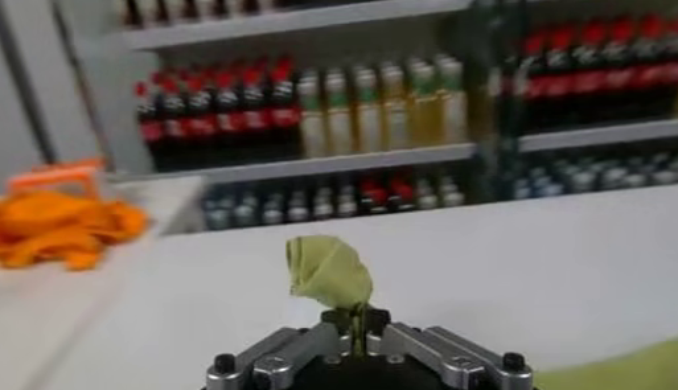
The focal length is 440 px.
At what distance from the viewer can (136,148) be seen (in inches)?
49.22

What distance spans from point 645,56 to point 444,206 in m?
0.604

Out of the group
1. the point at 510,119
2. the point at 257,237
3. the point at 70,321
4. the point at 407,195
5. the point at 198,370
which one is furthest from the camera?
the point at 407,195

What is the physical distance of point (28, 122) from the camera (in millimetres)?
1699

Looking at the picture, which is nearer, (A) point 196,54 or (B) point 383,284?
(B) point 383,284

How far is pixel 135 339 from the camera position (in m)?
0.458

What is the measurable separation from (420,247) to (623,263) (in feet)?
0.744

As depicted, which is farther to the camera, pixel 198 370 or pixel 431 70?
pixel 431 70

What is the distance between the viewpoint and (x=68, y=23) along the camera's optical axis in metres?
0.954

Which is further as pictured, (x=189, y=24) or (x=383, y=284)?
(x=189, y=24)

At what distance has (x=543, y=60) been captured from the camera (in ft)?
3.616

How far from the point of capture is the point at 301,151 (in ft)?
3.843

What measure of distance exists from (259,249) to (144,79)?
39.82 inches

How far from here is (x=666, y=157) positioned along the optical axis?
1283mm

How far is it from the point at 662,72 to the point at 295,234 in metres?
1.046

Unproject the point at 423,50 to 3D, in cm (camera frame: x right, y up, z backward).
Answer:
(25.9, 44.1, -136.1)

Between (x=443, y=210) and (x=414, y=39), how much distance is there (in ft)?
2.846

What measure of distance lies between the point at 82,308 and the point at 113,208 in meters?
0.255

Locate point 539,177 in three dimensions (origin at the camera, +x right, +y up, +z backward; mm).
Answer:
(583, 49, -1279)

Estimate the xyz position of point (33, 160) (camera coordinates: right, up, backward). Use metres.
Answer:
(-1.261, 0.142, -1.760)

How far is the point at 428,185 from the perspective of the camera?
4.310 feet

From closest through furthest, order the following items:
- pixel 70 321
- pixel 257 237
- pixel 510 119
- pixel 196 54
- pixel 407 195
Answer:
pixel 70 321 → pixel 257 237 → pixel 510 119 → pixel 407 195 → pixel 196 54

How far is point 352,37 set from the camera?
4.447 ft
